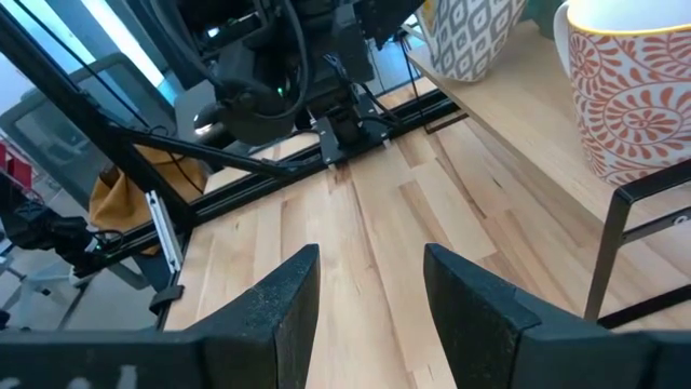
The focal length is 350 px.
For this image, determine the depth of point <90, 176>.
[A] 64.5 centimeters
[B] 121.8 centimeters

B

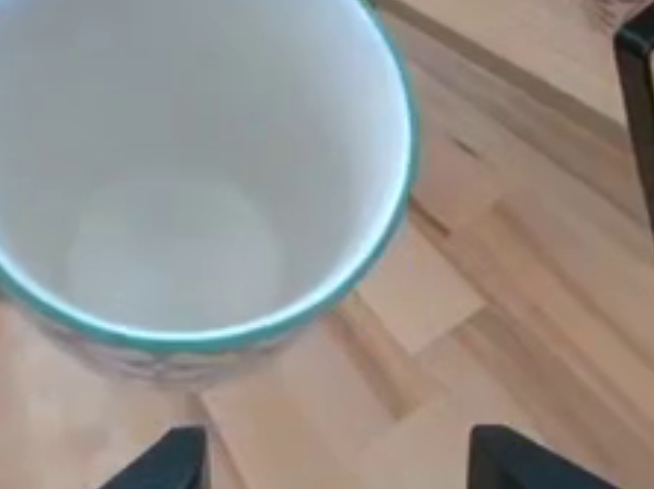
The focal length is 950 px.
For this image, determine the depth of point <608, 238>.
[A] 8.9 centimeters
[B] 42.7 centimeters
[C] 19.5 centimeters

B

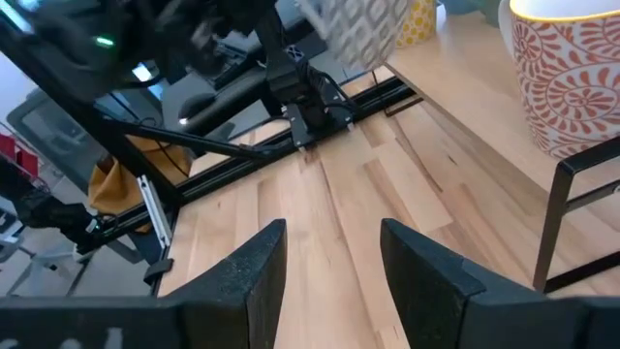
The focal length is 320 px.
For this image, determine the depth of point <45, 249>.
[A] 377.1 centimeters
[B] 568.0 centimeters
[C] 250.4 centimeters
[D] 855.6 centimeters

C

